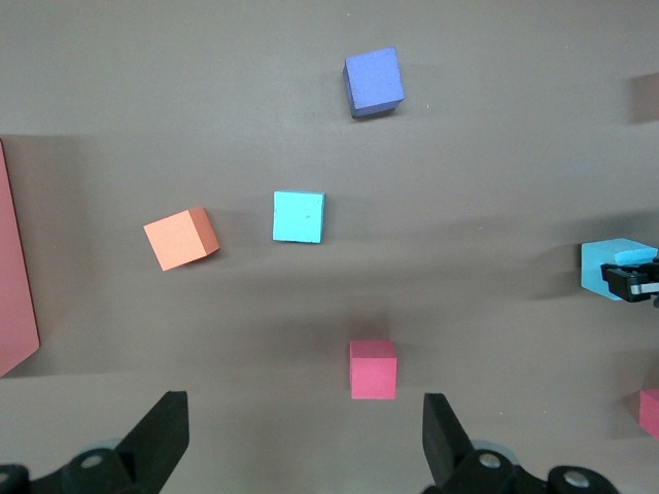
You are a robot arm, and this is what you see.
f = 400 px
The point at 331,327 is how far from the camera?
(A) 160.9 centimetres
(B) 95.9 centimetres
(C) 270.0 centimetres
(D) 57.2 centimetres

(D) 57.2 centimetres

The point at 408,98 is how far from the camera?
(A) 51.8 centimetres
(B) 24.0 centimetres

(A) 51.8 centimetres

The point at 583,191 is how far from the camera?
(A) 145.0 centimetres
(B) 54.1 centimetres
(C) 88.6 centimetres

(B) 54.1 centimetres

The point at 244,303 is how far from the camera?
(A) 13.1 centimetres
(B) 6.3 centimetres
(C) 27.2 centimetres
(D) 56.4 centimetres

(D) 56.4 centimetres

